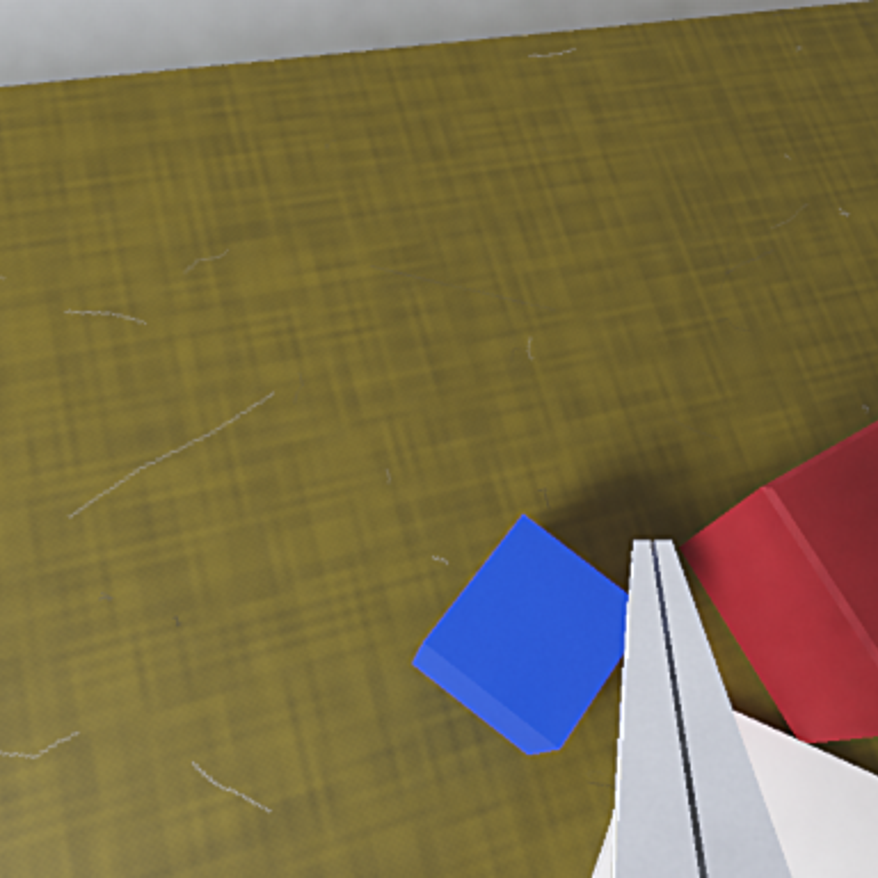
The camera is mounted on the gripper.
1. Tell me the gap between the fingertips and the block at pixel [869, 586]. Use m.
0.069
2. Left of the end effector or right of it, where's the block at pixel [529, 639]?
left
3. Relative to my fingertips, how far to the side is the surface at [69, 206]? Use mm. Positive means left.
133
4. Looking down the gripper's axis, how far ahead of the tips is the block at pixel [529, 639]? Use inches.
1.1
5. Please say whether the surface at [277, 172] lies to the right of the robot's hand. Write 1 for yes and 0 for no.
0
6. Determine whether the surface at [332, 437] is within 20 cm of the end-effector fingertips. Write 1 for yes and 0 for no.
1
